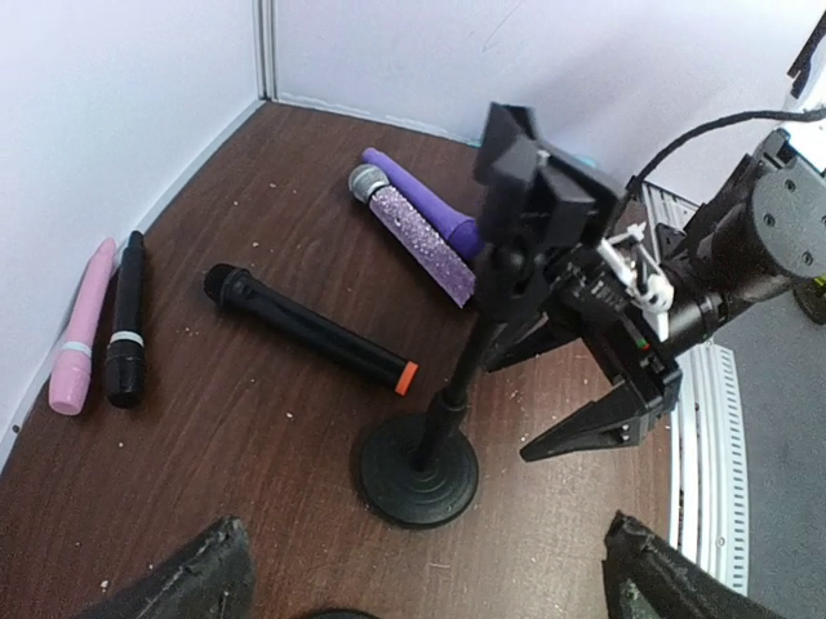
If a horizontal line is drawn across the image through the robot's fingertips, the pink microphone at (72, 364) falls above it.
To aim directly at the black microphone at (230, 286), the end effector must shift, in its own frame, down.
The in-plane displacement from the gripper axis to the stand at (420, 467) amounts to 7 millimetres left and 177 millimetres down.
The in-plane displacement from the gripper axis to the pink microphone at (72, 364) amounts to 358 millimetres left and 91 millimetres down.
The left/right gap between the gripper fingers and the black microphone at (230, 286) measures 201 millimetres left.
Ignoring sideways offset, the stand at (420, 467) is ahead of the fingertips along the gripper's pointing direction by 216 millimetres.
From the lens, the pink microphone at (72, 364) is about 339 millimetres away.
